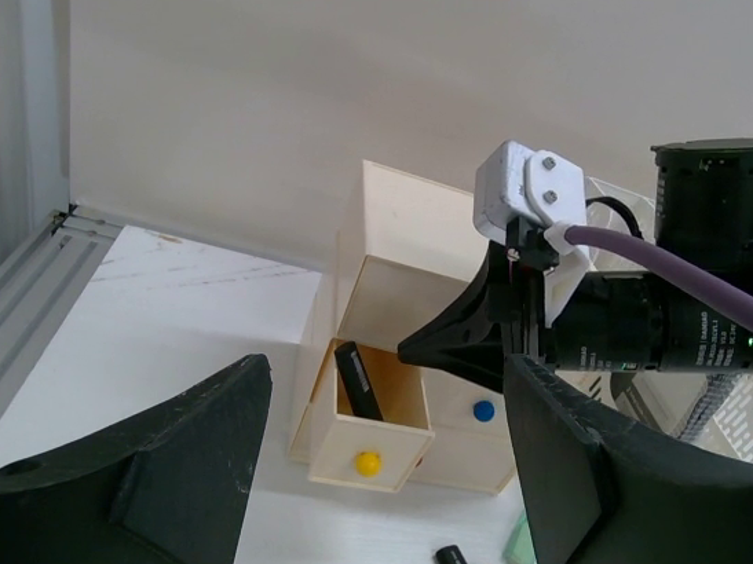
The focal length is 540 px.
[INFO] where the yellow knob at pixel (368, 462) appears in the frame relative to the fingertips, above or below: below
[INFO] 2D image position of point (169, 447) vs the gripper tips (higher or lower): lower
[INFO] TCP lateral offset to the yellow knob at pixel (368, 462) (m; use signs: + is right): -0.02
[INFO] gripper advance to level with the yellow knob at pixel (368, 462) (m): 0.07
